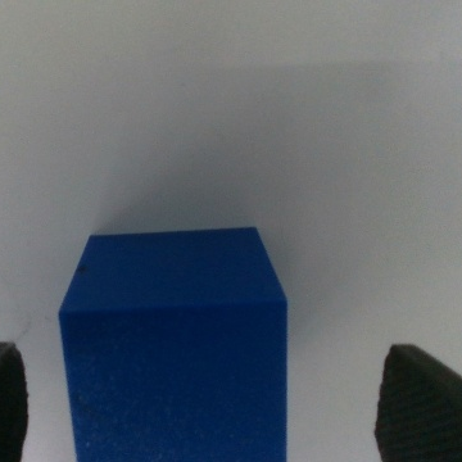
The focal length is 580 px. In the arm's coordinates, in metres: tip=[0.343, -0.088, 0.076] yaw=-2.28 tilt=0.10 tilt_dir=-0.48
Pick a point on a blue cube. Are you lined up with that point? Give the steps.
Blue cube: at (176, 340)
Going straight down, the gripper lands at: (203, 343)
Gap right in the picture ≈ -0.006 m
Gap up in the picture ≈ 0.000 m
Picture right, in the arm's axes = (cos(yaw), sin(yaw)) = (cos(-2.28), sin(-2.28)) = (-0.651, -0.759)
Picture up, in the arm's axes = (-sin(yaw), cos(yaw)) = (0.759, -0.651)
Move = gap right · picture right + gap up · picture up = -0.006 · (-0.651, -0.759) + 0.000 · (0.759, -0.651) = (0.004, 0.005) m
New position = tip + move = (0.343, -0.088) + (0.004, 0.005) = (0.347, -0.083) m
Distance to move = √(0.004² + 0.005²) = 0.006 m
Lined up (within 0.02 m)? 0.006 < 0.02, so yes
